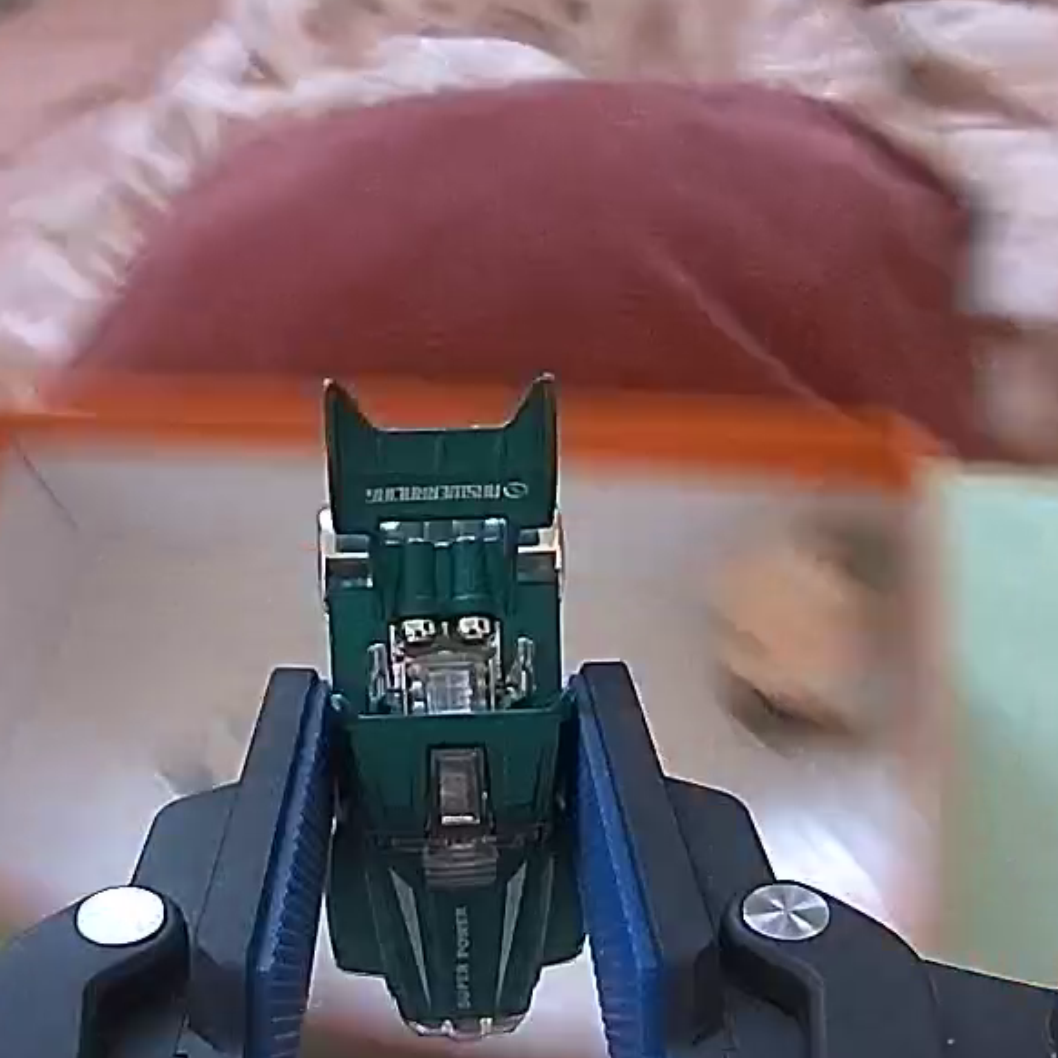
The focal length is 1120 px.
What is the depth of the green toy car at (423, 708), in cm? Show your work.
Actual span ≈ 2.3 cm
Edge pixels: (335, 711), (568, 705)
Apparent span = √((568 − 335)² + (711 − 705)²) = 233 px
Distance from the camera = focal length × actual span / apparent span = 1120 × 2.3 / 233 = 11.1 cm
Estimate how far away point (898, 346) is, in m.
0.319
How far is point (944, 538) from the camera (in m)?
0.269
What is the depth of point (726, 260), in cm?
32.1
